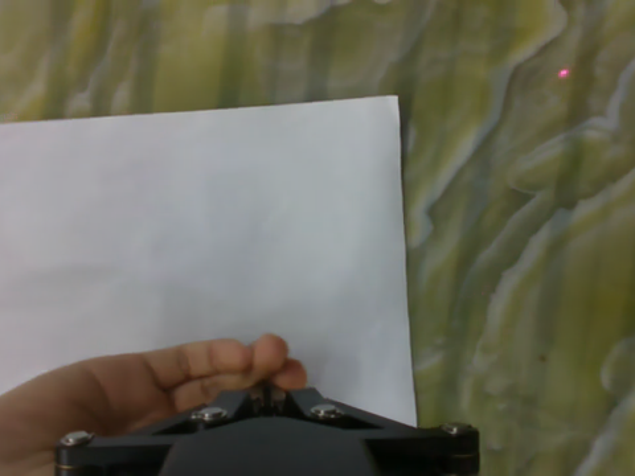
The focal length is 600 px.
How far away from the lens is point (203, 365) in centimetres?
20.3

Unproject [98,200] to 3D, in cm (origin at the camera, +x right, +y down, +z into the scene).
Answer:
(-10.1, -1.7, 27.2)

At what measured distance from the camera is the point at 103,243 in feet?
0.899

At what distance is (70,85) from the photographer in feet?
0.878

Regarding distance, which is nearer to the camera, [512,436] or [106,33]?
[106,33]

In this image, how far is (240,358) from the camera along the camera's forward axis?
20.3 centimetres

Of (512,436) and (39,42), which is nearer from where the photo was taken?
(39,42)

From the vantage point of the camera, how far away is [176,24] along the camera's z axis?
267 mm

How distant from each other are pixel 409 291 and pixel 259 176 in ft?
0.288

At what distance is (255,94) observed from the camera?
27.1 centimetres

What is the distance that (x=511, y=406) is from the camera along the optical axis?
0.943 feet

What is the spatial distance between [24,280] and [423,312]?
188 mm

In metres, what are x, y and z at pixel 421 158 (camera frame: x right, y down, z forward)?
(0.047, -0.037, 0.277)

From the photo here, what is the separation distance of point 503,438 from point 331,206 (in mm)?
136

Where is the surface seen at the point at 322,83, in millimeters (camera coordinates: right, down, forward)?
(2, -70, 272)

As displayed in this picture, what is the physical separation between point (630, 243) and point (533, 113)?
75 mm

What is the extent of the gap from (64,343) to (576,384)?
241mm

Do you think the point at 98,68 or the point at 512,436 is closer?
the point at 98,68

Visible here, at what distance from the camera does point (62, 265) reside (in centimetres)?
27.4

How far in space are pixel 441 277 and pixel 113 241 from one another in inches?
6.05

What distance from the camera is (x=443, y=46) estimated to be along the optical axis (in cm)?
27.3
